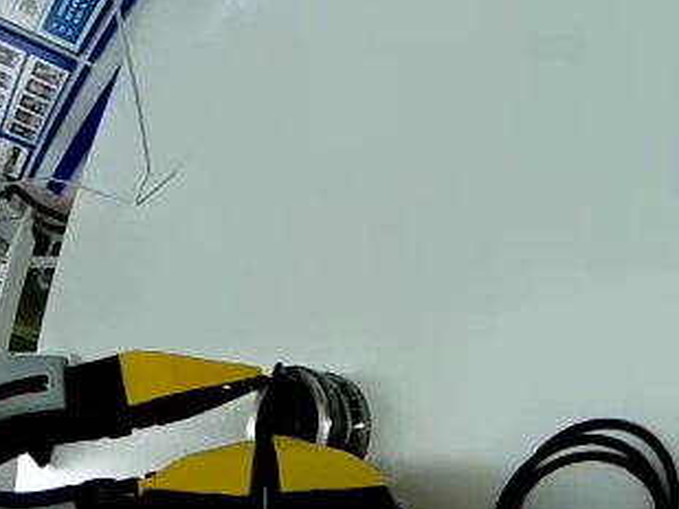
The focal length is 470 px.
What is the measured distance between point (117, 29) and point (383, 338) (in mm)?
2781

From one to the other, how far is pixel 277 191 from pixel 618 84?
0.559 ft

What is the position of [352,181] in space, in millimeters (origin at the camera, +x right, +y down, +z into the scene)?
(6, -31, 196)

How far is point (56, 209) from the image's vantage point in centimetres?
198.1

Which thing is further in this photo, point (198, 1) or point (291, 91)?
point (198, 1)

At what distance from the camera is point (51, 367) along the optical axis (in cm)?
13.9

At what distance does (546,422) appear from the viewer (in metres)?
0.107

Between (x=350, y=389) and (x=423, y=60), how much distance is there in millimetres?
137

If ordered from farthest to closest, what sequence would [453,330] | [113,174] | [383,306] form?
1. [113,174]
2. [383,306]
3. [453,330]

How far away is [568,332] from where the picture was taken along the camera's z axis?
0.365ft

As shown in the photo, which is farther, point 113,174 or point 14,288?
point 14,288

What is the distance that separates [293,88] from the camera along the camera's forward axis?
0.859 ft

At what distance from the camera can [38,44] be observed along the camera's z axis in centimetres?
219.6

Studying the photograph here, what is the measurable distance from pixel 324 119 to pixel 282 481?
18.1cm

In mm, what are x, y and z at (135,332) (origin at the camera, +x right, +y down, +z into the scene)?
(-149, 60, 318)

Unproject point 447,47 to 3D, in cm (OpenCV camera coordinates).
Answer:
(4.8, -8.5, 17.8)

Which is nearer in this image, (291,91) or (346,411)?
(346,411)

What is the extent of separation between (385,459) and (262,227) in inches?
5.42

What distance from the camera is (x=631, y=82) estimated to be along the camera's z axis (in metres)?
0.114

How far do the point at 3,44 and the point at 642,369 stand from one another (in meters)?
3.231

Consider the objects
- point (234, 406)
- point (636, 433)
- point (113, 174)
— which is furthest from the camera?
point (113, 174)

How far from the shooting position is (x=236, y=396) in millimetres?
150

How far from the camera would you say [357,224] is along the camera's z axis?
0.607 ft
